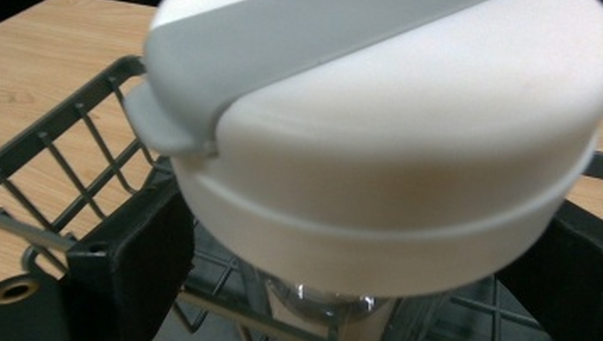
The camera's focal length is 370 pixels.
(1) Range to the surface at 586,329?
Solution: approximately 6.4 cm
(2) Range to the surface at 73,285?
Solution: approximately 6.2 cm
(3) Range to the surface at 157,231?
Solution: approximately 7.3 cm
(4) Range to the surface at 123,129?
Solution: approximately 29.1 cm
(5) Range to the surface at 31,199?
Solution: approximately 24.4 cm
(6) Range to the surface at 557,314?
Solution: approximately 7.0 cm
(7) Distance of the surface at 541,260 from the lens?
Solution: approximately 7.4 cm
